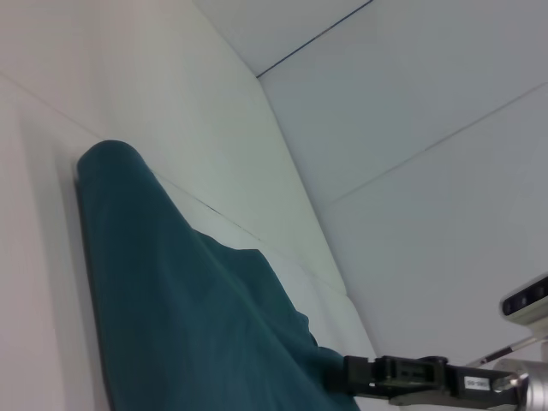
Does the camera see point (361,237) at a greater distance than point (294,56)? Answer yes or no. No
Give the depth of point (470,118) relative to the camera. 37.4 inches
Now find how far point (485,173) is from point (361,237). 9.5 inches
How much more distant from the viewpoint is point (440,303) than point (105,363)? 22.8 inches
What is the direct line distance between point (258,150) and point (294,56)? 15.8 inches
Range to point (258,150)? 34.6 inches
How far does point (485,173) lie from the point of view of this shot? 35.7 inches
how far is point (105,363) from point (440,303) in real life 27.4 inches
